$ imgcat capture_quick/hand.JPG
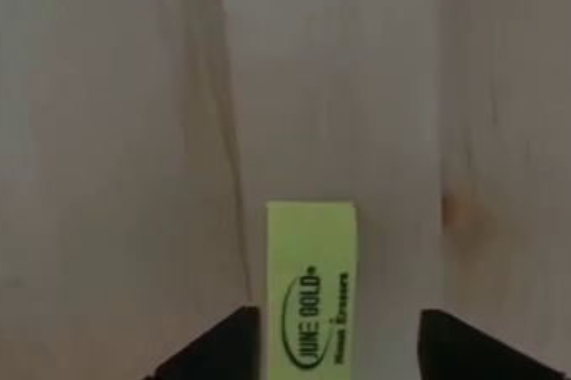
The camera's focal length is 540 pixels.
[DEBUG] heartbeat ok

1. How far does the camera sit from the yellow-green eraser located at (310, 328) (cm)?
12.9
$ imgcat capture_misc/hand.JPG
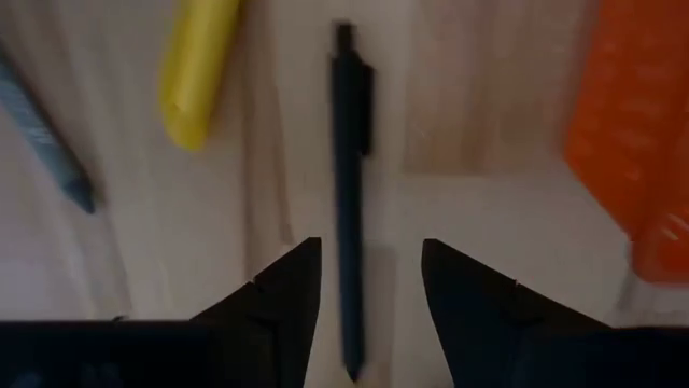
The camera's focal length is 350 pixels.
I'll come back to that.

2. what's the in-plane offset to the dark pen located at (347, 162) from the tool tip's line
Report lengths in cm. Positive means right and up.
(-1.0, 2.5)
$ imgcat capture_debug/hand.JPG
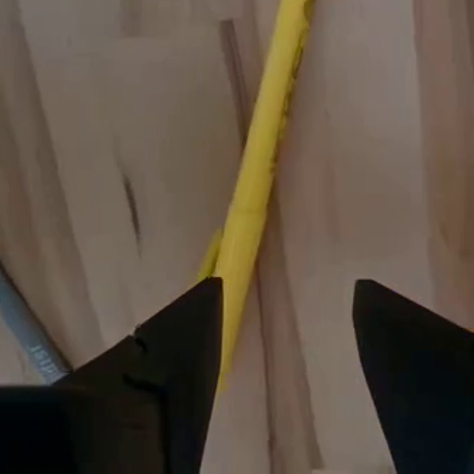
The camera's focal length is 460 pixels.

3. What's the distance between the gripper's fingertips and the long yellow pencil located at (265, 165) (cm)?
4.2
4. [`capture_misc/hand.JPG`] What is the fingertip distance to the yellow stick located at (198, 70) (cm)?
8.0
